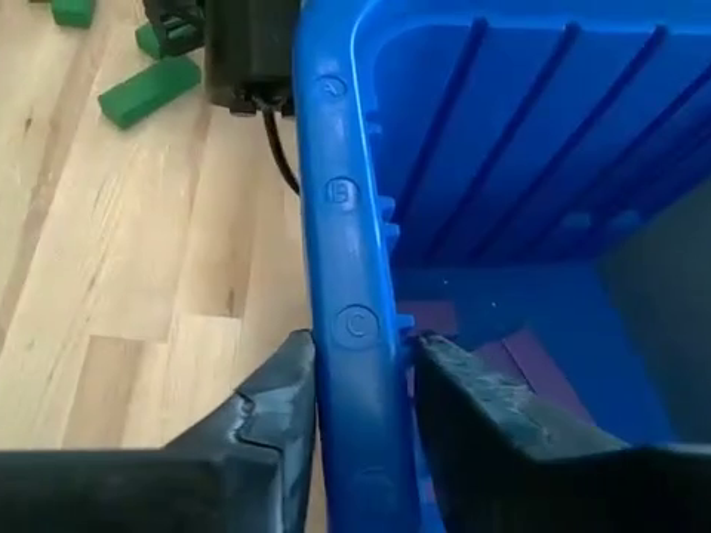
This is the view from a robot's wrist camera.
the spot at (x=394, y=326) camera range	105 mm.
the spot at (x=619, y=326) camera depth	323 mm.
the spot at (x=68, y=95) depth estimate	323 mm.
